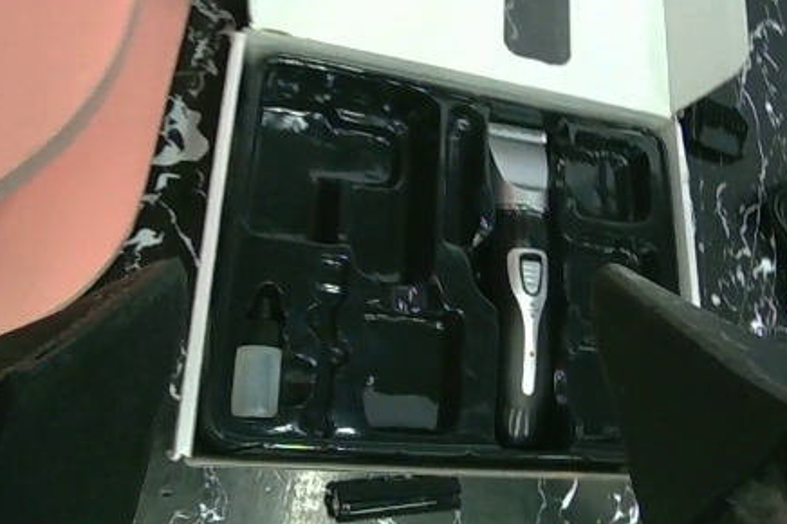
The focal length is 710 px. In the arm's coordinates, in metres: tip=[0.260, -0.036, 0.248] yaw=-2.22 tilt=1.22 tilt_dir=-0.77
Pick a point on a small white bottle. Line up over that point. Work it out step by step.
Small white bottle: at (253, 380)
Going straight down, the gripper lands at: (260, 360)
Error right in the image ≈ -0.002 m
Error up in the image ≈ -0.009 m
Image right, in the arm's axes = (cos(yaw), sin(yaw)) = (cos(-2.22), sin(-2.22)) = (-0.605, -0.797)
Image up, in the arm's axes = (-sin(yaw), cos(yaw)) = (0.797, -0.605)
Move = error right * image right + error up * image up = -0.002 * (-0.605, -0.797) + (-0.009) * (0.797, -0.605) = (-0.006, 0.007) m
Goal = tip + move = (0.260, -0.036) + (-0.006, 0.007) = (0.254, -0.029) m
Distance to move = sqrt((-0.006)^2 + 0.007^2) = 0.009 m
Lined up before the move (within 0.02 m)? 0.009 < 0.02, so yes
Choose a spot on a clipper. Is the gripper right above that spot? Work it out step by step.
Clipper: at (524, 291)
Going straight down, the gripper lands at: (260, 360)
Error right in the image ≈ 0.137 m
Error up in the image ≈ 0.041 m
Image right, in the arm's axes = (cos(yaw), sin(yaw)) = (cos(-2.22), sin(-2.22)) = (-0.605, -0.797)
Image up, in the arm's axes = (-sin(yaw), cos(yaw)) = (0.797, -0.605)
Move = error right * image right + error up * image up = 0.137 * (-0.605, -0.797) + 0.041 * (0.797, -0.605) = (-0.050, -0.134) m
Goal = tip + move = (0.260, -0.036) + (-0.050, -0.134) = (0.210, -0.170) m
Distance to move = sqrt((-0.050)^2 + (-0.134)^2) = 0.143 m
Lined up (within 0.02 m)? 0.143 >= 0.02, so no
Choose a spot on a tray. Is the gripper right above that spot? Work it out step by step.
Tray: at (360, 201)
Going straight down, the gripper lands at: (260, 360)
Error right in the image ≈ 0.054 m
Error up in the image ≈ 0.093 m
Image right, in the arm's axes = (cos(yaw), sin(yaw)) = (cos(-2.22), sin(-2.22)) = (-0.605, -0.797)
Image up, in the arm's axes = (-sin(yaw), cos(yaw)) = (0.797, -0.605)
Move = error right * image right + error up * image up = 0.054 * (-0.605, -0.797) + 0.093 * (0.797, -0.605) = (0.041, -0.099) m
Goal = tip + move = (0.260, -0.036) + (0.041, -0.099) = (0.301, -0.135) m
Distance to move = sqrt(0.041^2 + (-0.099)^2) = 0.107 m
Lined up (within 0.02 m)? 0.107 >= 0.02, so no
